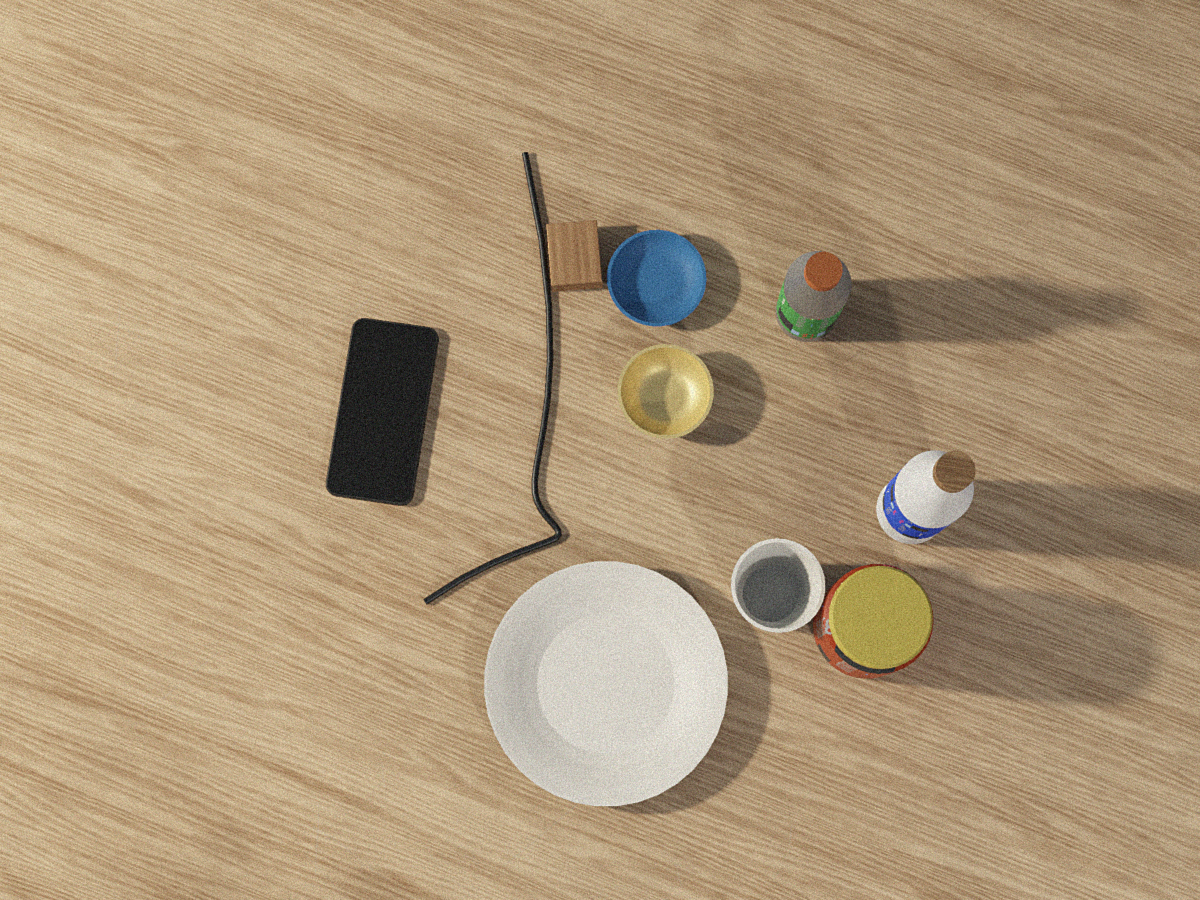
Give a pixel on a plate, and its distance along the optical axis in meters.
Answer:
[605, 683], 1.714 meters

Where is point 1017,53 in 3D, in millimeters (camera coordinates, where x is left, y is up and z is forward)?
(-375, 356, 1804)

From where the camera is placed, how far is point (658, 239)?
1766mm

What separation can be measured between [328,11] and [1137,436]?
0.812 m

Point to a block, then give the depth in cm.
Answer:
[574,255], 175.3 cm

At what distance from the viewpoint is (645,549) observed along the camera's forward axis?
1.736 meters

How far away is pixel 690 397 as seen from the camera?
68.96 inches

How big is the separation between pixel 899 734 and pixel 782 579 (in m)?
0.164

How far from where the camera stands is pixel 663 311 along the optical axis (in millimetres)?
1764

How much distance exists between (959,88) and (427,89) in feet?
1.563

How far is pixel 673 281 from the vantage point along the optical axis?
176.9 cm

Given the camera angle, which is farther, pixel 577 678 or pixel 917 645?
pixel 577 678

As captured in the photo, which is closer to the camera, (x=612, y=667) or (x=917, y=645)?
(x=917, y=645)

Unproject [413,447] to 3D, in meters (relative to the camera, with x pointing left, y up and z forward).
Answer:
(0.162, 0.002, 1.743)

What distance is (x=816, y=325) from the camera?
5.572 feet

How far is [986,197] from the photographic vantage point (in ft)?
5.850

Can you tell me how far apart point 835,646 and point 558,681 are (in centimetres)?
24.6

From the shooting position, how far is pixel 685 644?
1.712 m
